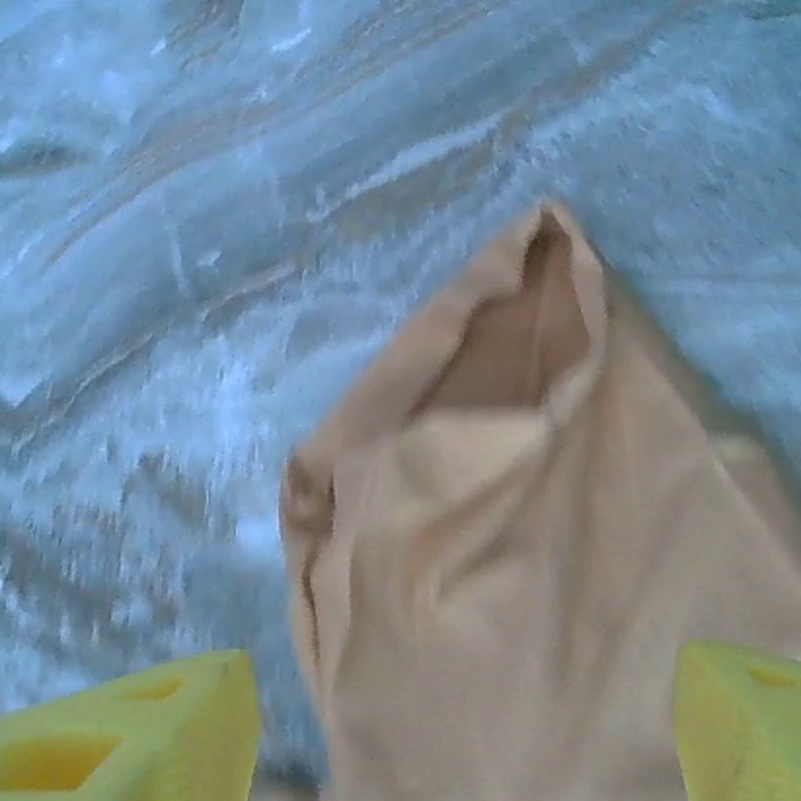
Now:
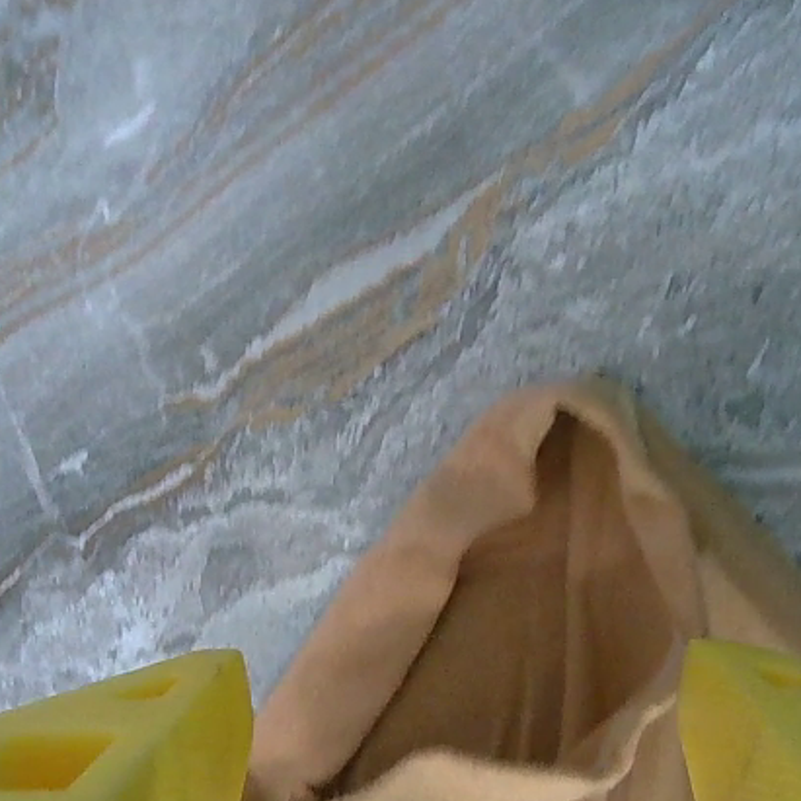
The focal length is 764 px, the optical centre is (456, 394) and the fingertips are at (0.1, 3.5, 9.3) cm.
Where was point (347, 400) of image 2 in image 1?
[410, 228]
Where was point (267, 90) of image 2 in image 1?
[388, 30]
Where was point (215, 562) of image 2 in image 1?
[300, 330]
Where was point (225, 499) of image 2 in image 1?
[315, 288]
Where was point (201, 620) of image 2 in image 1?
[283, 370]
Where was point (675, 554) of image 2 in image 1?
[600, 308]
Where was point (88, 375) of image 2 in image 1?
[231, 200]
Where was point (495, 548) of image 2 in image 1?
[493, 326]
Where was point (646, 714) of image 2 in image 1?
[571, 380]
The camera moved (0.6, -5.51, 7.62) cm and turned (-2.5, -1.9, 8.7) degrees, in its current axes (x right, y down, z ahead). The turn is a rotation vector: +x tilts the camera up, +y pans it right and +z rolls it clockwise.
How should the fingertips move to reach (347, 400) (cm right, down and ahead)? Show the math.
Match in image 1: (410, 228)
Lens distortion: small
Without the rotation = (410, 228) rotated by (2.5, 1.9, -8.7) degrees = (408, 200)
Shift in y = 200 - 400 = -200 px
Pixels from centre = 200 - 394 = -194 px
Depth = (focal length * move down - pixels from centre * move ahead) / shift = (764 * (-5.51) - (-194) * 7.62) / (-200) = (-4209.64 - (-1478.28)) / (-200) = -2731.36 / (-200) = 13.7 cm
Right of the camera = (x - centre x) * depth / focal length = (347 - 456) * 13.7 / 764 = -2.0 cm
Down from the camera = (y - centre y) * depth / focal length = (400 - 394) * 13.7 / 764 = 0.1 cm
Offset = (right, down, depth) - fingertips = (-2.0, 0.1, 13.7) - (0.1, 3.5, 9.3) = (-2.1, -3.4, 4.4) cm
If I closed now, would that point be between the fingertips? no
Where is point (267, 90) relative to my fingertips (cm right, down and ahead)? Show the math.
Match in image 1: (388, 30)
Lens distortion: small
Without the rotation = (388, 30) rotated by (2.5, 1.9, -8.7) degrees = (354, 3)
Shift in x = 354 - 267 = 87 px
Pixels from centre = 354 - 456 = -102 px
Depth = (focal length * move right - pixels from centre * move ahead) / shift = (764 * 0.6 - (-102) * 7.62) / 87 = (458.4 - (-777.24)) / 87 = 1235.64 / 87 = 14.2 cm
Right of the camera = (x - centre x) * depth / focal length = (267 - 456) * 14.2 / 764 = -3.5 cm
Down from the camera = (y - centre y) * depth / focal length = (90 - 394) * 14.2 / 764 = -5.7 cm
Offset = (right, down, depth) - fingertips = (-3.5, -5.7, 14.2) - (0.1, 3.5, 9.3) = (-3.6, -9.2, 4.9) cm
If I closed now, would that point be between the fingertips? no
